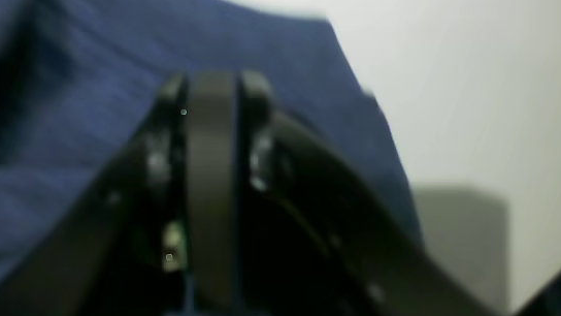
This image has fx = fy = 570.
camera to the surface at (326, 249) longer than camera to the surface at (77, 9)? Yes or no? no
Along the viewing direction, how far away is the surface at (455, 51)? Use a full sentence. The surface at (455, 51) lies at roughly 16.5 cm from the camera.
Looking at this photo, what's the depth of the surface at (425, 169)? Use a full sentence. From the lens, the surface at (425, 169) is about 16.3 cm away.
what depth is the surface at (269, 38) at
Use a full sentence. The camera's distance to the surface at (269, 38) comes out to 16.0 cm.
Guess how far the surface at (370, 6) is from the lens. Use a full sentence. The distance from the camera to the surface at (370, 6) is 16.4 cm.
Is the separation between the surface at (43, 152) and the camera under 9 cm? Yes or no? no
